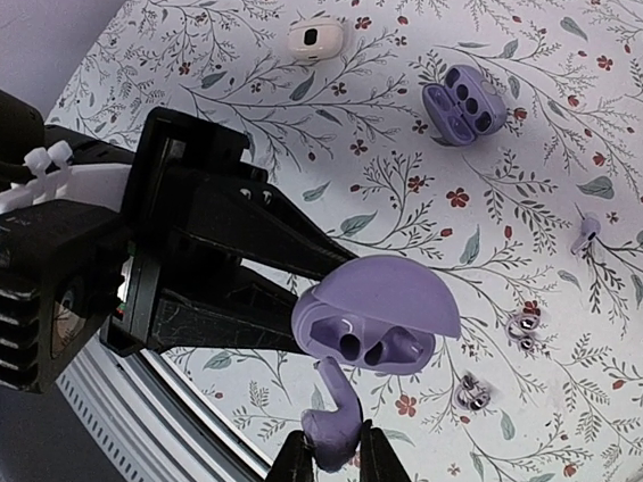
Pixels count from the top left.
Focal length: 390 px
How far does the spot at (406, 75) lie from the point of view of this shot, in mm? About 318 millimeters from the camera.
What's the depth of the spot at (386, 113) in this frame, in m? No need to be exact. Maybe 0.32 meters.
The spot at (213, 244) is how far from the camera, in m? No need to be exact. Estimated at 0.13 meters.
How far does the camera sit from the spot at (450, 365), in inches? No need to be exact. Estimated at 11 inches.
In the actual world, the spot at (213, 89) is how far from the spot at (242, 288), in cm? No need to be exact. approx 30 centimeters
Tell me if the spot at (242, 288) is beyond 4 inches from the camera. yes
